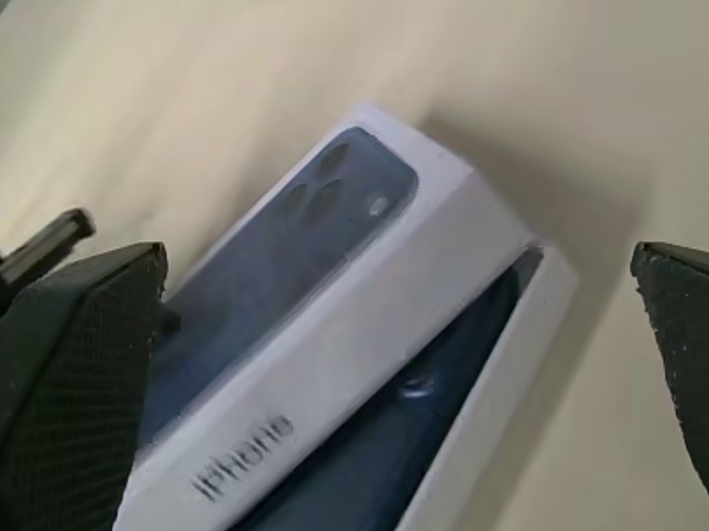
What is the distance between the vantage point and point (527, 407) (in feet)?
0.537

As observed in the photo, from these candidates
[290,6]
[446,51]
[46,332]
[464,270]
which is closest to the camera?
[46,332]

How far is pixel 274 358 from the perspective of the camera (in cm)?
16.4

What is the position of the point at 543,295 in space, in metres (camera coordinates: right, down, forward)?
(0.045, 0.007, 0.167)

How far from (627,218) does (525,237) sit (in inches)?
1.03

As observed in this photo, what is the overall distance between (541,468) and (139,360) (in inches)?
4.03

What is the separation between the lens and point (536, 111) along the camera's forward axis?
0.209 m

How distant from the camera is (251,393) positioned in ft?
0.538

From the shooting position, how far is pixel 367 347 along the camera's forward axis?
166 mm

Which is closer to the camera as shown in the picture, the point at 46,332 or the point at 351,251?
the point at 46,332

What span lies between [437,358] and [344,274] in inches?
1.17

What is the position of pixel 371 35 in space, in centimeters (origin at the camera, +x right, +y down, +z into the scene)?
(0.7, -9.6, 28.3)

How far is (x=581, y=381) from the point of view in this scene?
16.0 centimetres

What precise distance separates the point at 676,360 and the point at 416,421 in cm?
7.9

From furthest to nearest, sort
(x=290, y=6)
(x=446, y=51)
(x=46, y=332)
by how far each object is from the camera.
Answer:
(x=290, y=6), (x=446, y=51), (x=46, y=332)

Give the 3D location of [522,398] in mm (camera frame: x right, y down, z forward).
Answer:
(39, 31, 165)

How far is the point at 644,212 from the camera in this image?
16.9cm

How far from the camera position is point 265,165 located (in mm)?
287

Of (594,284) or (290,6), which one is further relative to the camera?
(290,6)

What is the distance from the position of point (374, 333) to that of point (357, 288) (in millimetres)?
12

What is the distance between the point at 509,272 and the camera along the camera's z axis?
0.563 ft

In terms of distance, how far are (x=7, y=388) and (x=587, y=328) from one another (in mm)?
133
